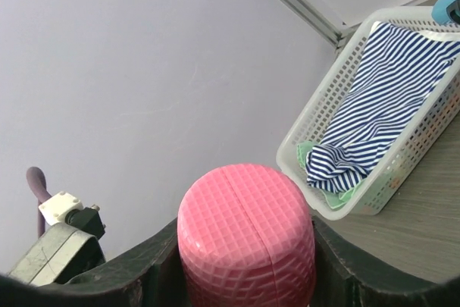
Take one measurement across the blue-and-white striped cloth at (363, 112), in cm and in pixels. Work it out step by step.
True size: about 30.5 cm
Endpoints: (311, 185), (422, 31)
Size in the image = sqrt((422 - 311)^2 + (185 - 31)^2) = 190 px
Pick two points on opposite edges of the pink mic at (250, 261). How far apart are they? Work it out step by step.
True size: about 4.1 cm
Endpoints: (183, 264), (314, 260)
Size in the image = sqrt((314 - 183)^2 + (264 - 260)^2) = 131 px
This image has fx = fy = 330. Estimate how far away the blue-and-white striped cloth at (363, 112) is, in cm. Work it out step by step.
Distance from the camera = focal length * true size / size in the image = 330 * 30.5 / 190 = 53.0 cm
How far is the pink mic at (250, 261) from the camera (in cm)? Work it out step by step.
Distance from the camera = focal length * true size / size in the image = 330 * 4.1 / 131 = 10.3 cm
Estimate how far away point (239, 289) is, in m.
0.095
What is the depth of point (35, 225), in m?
0.597
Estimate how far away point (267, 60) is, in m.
0.823
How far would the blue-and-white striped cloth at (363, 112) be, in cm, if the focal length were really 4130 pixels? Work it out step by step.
Distance from the camera = focal length * true size / size in the image = 4130 * 30.5 / 190 = 663.0 cm
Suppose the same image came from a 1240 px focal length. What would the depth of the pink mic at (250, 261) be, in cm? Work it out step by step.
Distance from the camera = focal length * true size / size in the image = 1240 * 4.1 / 131 = 38.8 cm
